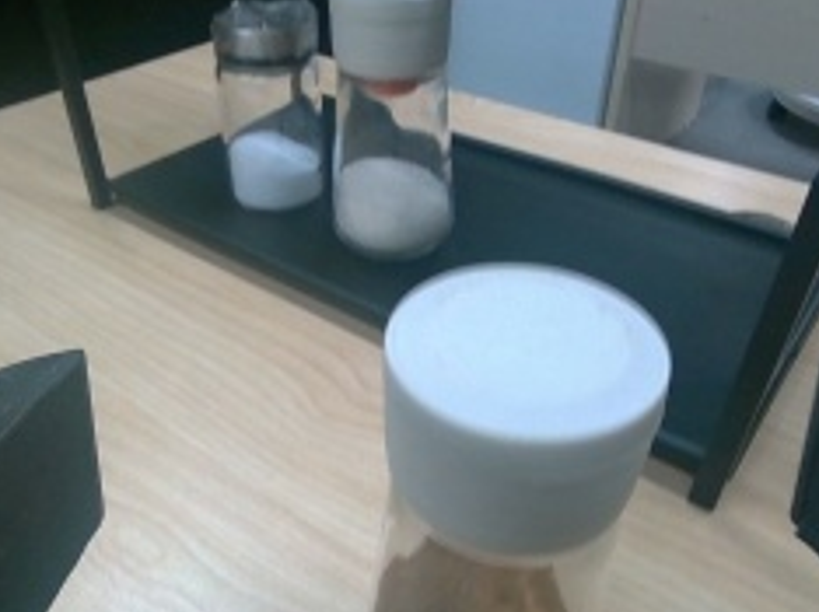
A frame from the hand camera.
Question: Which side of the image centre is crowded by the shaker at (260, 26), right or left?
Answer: left

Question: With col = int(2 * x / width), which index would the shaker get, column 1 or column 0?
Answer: column 0

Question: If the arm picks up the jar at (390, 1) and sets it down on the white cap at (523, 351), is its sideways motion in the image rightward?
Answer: yes

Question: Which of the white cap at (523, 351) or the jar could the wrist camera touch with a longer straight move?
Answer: the jar

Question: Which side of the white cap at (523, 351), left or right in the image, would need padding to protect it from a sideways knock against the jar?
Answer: left

